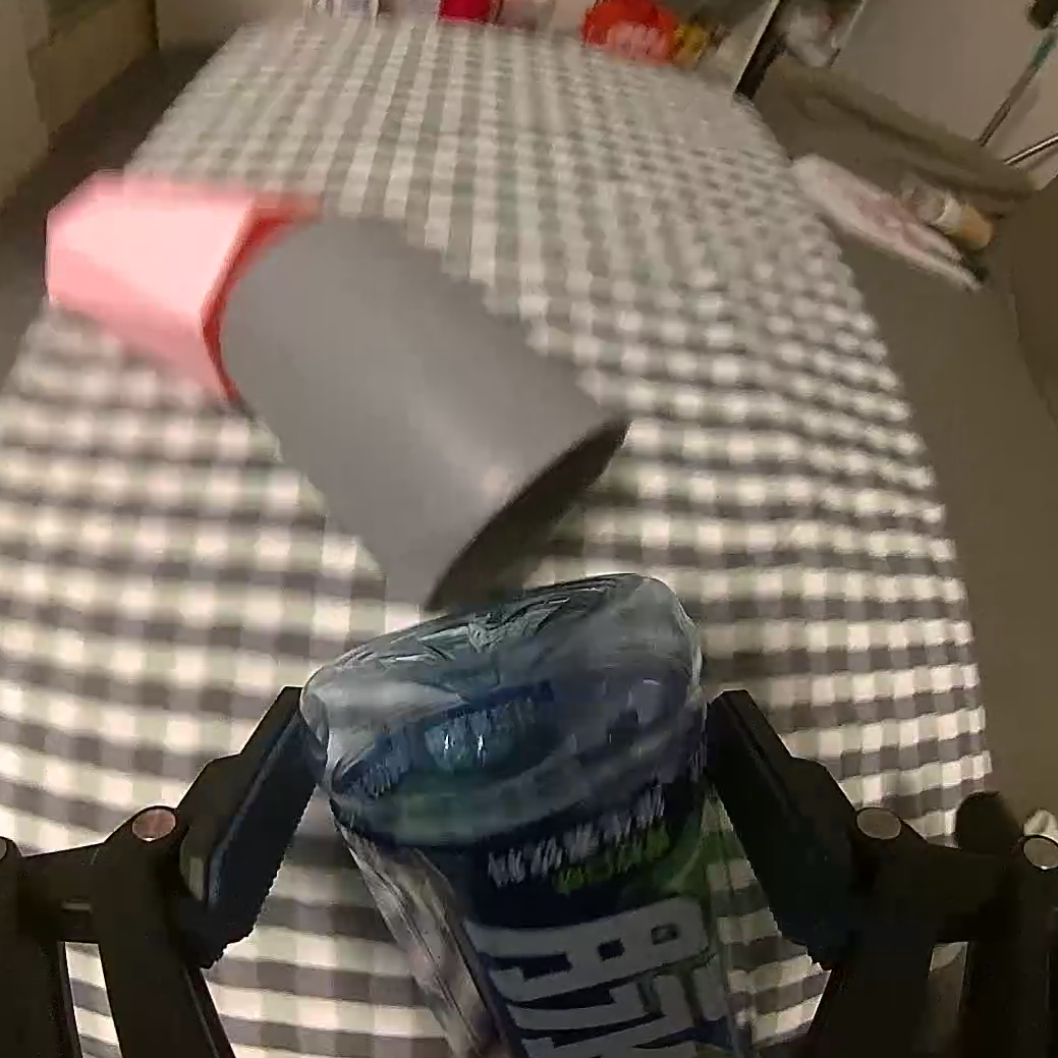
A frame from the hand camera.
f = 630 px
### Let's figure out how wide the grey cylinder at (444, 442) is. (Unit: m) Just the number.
0.060

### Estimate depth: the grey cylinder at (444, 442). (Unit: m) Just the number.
0.127

